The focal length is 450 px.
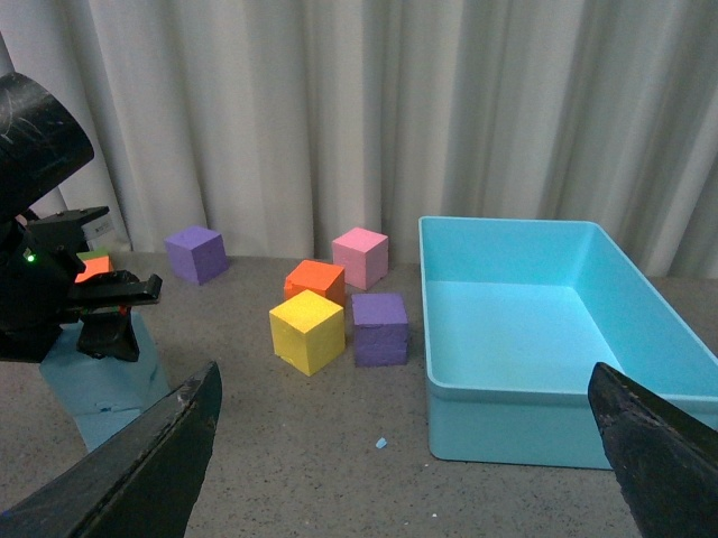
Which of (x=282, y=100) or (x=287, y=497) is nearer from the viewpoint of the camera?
(x=287, y=497)

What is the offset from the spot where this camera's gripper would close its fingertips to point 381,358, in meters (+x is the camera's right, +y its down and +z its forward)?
(0.017, 0.071, 0.399)

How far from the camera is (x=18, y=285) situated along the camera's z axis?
272 mm

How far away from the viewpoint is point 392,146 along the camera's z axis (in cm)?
67.4

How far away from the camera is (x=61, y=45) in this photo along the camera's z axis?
23.31 inches

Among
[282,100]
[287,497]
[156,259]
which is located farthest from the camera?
[156,259]

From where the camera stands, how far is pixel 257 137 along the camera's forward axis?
631mm

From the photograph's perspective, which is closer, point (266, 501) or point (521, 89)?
point (266, 501)

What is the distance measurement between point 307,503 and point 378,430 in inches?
3.74

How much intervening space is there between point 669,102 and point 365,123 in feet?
1.341

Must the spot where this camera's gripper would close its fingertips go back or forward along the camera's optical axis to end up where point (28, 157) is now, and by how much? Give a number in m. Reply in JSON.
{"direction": "forward", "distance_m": 0.137}

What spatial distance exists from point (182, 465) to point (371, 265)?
0.570 meters

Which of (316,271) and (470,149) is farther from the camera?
(470,149)

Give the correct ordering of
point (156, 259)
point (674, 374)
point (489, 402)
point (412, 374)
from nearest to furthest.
point (489, 402) < point (674, 374) < point (412, 374) < point (156, 259)

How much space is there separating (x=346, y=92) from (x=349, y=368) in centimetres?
36.8

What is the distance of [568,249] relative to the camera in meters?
0.624

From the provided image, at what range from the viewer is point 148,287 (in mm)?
304

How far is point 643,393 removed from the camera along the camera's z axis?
0.282ft

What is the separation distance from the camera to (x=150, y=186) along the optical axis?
67.0 cm

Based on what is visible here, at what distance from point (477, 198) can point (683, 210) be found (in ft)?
0.952

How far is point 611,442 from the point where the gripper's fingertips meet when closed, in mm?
47

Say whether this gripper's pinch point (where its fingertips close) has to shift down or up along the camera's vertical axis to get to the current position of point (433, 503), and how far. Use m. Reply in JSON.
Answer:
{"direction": "down", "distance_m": 0.165}

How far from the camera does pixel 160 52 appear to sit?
22.97 inches

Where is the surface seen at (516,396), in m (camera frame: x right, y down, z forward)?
(0.119, 0.092, 0.337)

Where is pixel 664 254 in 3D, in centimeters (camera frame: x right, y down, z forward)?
(46.4, -3.0, 67.4)

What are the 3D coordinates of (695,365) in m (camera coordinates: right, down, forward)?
(0.288, 0.079, 0.380)

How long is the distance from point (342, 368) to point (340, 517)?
173mm
